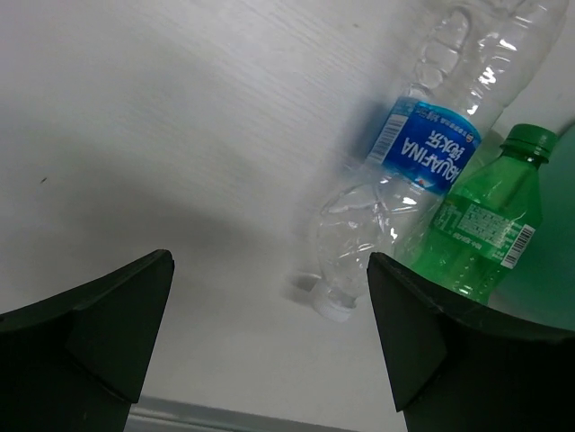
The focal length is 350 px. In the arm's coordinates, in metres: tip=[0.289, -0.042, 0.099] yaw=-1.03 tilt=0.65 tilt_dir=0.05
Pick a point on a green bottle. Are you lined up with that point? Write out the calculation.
Green bottle: pixel (481, 234)
Where the gripper would land, going straight down: (228, 205)
Error right in the picture ≈ 0.160 m
Error up in the picture ≈ -0.021 m
Picture right, in the arm's axes = (cos(yaw), sin(yaw)) = (cos(-1.03), sin(-1.03)) = (0.515, -0.857)
Picture up, in the arm's axes = (-sin(yaw), cos(yaw)) = (0.857, 0.515)
Move = error right × picture right + error up × picture up = 0.160 × (0.515, -0.857) + (-0.021) × (0.857, 0.515) = (0.064, -0.148) m
New position = tip + move = (0.289, -0.042) + (0.064, -0.148) = (0.353, -0.190) m
Length of the move = √(0.064² + (-0.148)²) = 0.161 m
Lined up (within 0.02 m)? 0.161 ≥ 0.02, so no
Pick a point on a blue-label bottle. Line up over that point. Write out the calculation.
Blue-label bottle: pixel (431, 148)
Where the gripper would land, going straight down: (228, 205)
Error right in the picture ≈ 0.108 m
Error up in the picture ≈ 0.038 m
Picture right, in the arm's axes = (cos(yaw), sin(yaw)) = (cos(-1.03), sin(-1.03)) = (0.515, -0.857)
Picture up, in the arm's axes = (-sin(yaw), cos(yaw)) = (0.857, 0.515)
Move = error right × picture right + error up × picture up = 0.108 × (0.515, -0.857) + 0.038 × (0.857, 0.515) = (0.088, -0.073) m
New position = tip + move = (0.289, -0.042) + (0.088, -0.073) = (0.377, -0.115) m
Length of the move = √(0.088² + (-0.073)²) = 0.114 m
Lined up before moving (within 0.02 m)? 0.114 ≥ 0.02, so no
